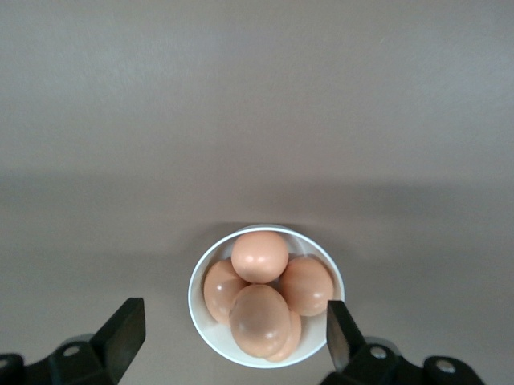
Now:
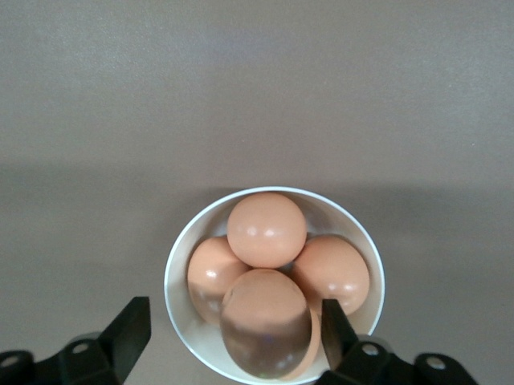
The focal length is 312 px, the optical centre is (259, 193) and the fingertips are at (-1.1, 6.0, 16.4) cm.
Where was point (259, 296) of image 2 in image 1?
[254, 304]
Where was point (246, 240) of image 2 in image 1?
[245, 265]
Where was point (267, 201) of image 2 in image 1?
[260, 237]
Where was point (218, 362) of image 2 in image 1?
[229, 351]
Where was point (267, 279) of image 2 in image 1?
[259, 292]
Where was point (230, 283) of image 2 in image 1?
[235, 295]
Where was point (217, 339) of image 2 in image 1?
[227, 335]
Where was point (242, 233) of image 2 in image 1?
[242, 260]
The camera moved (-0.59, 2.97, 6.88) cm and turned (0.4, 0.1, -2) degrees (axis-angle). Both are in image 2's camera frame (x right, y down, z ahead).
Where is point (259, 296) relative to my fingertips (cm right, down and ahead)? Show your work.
In image 1: (254, 304)
Lens distortion: small
Without the rotation = (254, 304) rotated by (-0.4, -0.1, 2) degrees = (250, 306)
Shift in y = 306 - 296 = 10 px
Pixels from centre = 306 - 193 = 113 px
Depth = (focal length * move down - pixels from centre * move ahead) / shift = (312 * 2.97 - 113 * 6.88) / 10 = (926.64 - 777.44) / 10 = 149.2 / 10 = 14.9 cm
Right of the camera = (x - centre x) * depth / focal length = (259 - 259) * 14.9 / 312 = 0.0 cm
Down from the camera = (y - centre y) * depth / focal length = (296 - 193) * 14.9 / 312 = 4.9 cm
Offset = (right, down, depth) - fingertips = (0.0, 4.9, 14.9) - (-1.1, 6.0, 16.4) = (1.1, -1.1, -1.5) cm
Between the fingers? maybe
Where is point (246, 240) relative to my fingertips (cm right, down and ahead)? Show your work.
In image 1: (245, 265)
Lens distortion: small
Without the rotation = (245, 265) rotated by (-0.4, -0.1, 2) degrees = (242, 267)
Shift in y = 267 - 240 = 27 px
Pixels from centre = 267 - 193 = 74 px
Depth = (focal length * move down - pixels from centre * move ahead) / shift = (312 * 2.97 - 74 * 6.88) / 27 = (926.64 - 509.12) / 27 = 417.52 / 27 = 15.5 cm
Right of the camera = (x - centre x) * depth / focal length = (246 - 259) * 15.5 / 312 = -0.6 cm
Down from the camera = (y - centre y) * depth / focal length = (240 - 193) * 15.5 / 312 = 2.3 cm
Offset = (right, down, depth) - fingertips = (-0.6, 2.3, 15.5) - (-1.1, 6.0, 16.4) = (0.5, -3.7, -0.9) cm
Between the fingers? no
